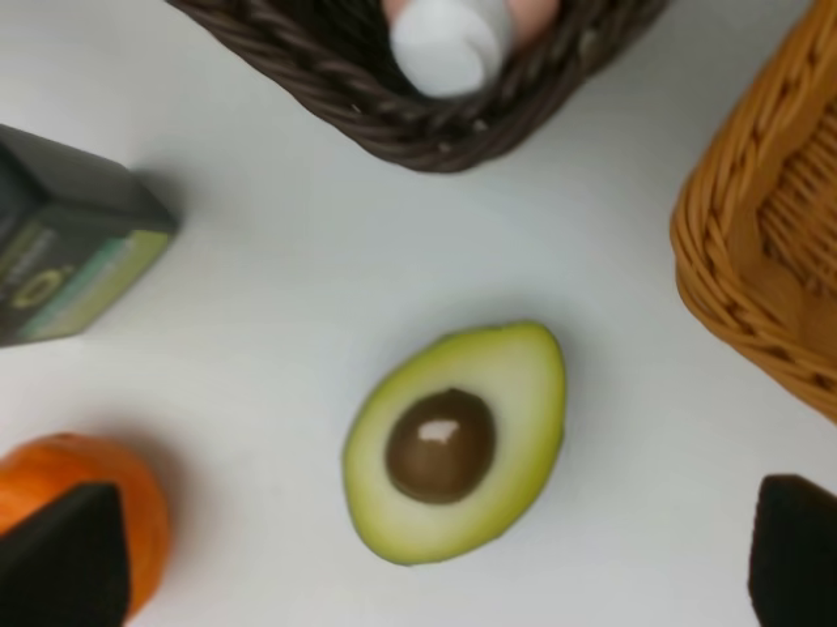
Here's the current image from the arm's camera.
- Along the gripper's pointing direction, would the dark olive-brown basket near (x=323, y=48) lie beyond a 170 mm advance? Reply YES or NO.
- NO
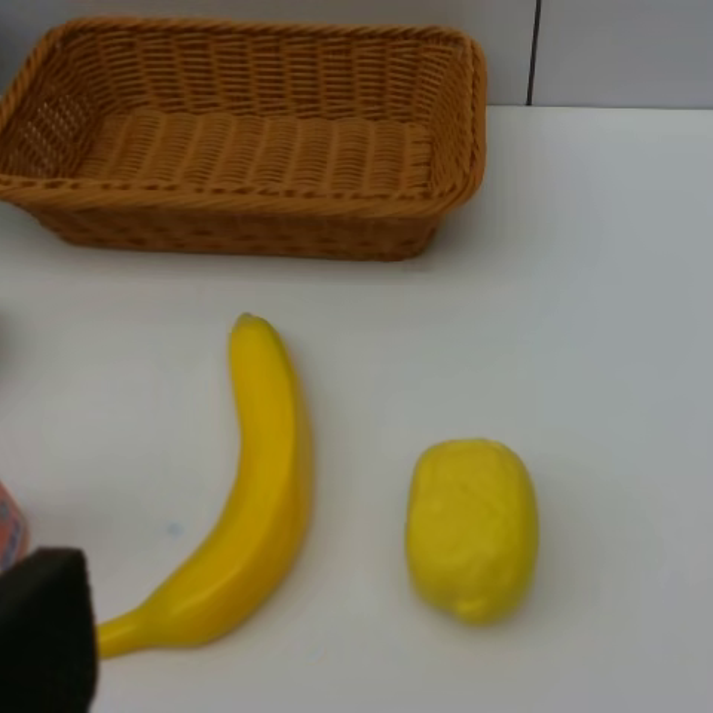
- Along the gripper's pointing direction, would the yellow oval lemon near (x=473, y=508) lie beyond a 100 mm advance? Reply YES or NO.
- YES
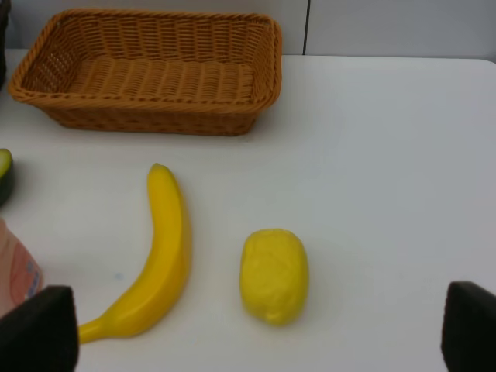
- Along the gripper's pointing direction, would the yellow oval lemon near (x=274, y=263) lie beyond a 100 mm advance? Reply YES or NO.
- YES
